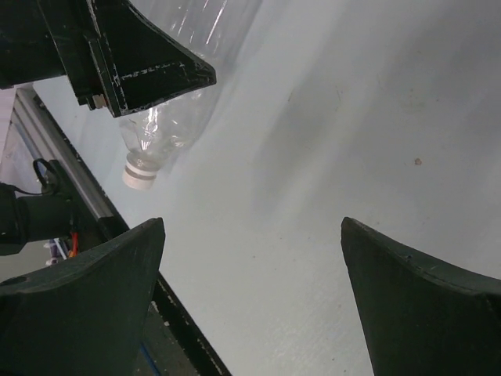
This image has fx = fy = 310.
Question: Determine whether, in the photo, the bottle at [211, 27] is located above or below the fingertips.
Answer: above

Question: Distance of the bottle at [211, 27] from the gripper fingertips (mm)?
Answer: 225 mm

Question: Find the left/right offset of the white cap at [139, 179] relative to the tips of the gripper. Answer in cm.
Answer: 11.2 cm left

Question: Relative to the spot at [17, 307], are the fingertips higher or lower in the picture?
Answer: higher

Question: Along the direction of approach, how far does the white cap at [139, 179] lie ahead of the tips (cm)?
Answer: 11.8 cm

